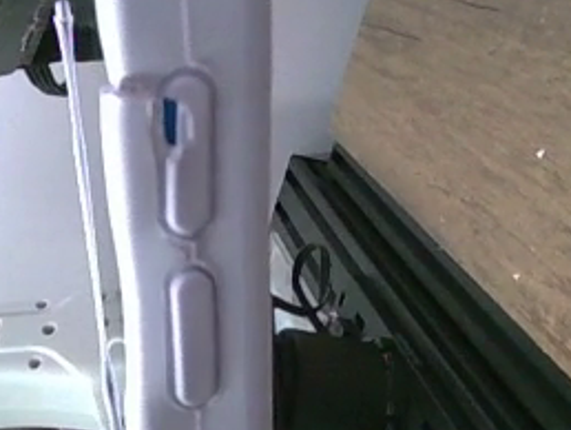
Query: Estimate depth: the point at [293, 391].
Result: Somewhere near 0.432 m.
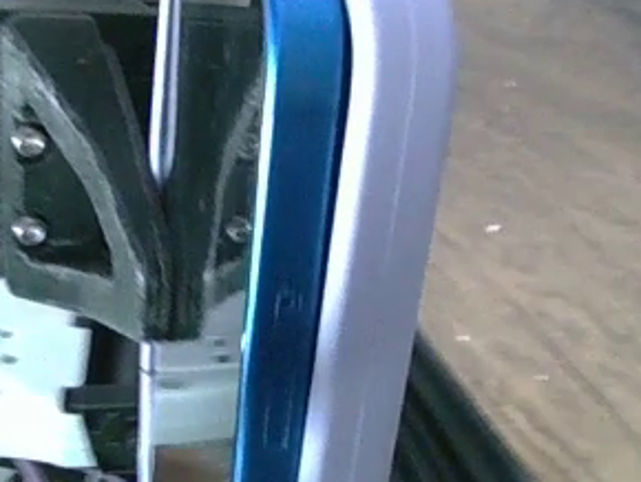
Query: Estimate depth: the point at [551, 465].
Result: Somewhere near 0.344 m.
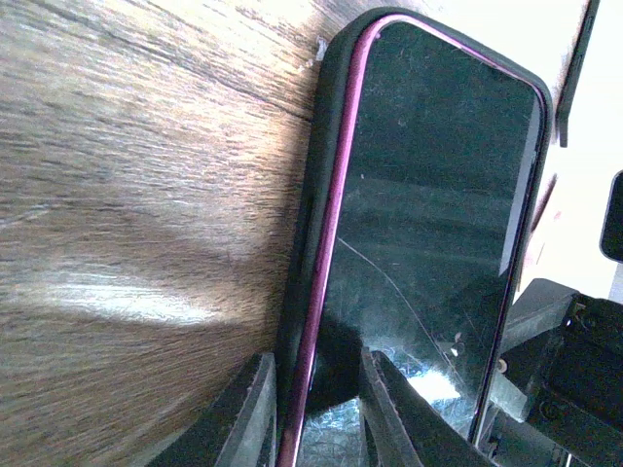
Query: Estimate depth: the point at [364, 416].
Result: Somewhere near 0.088 m.
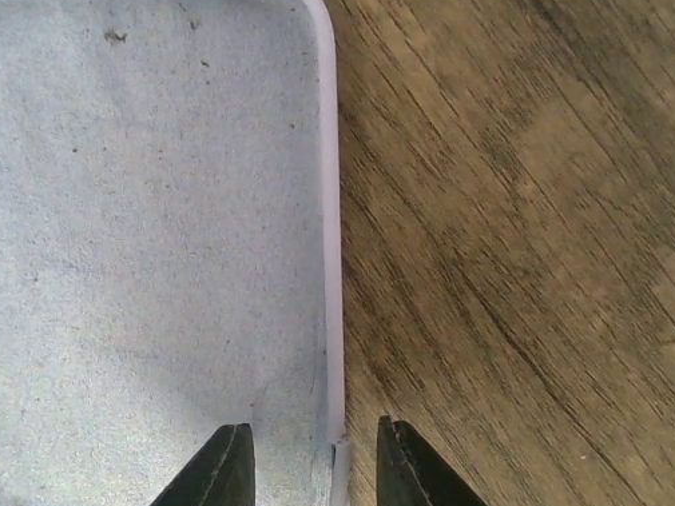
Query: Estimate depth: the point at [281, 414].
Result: Somewhere near 0.102 m.
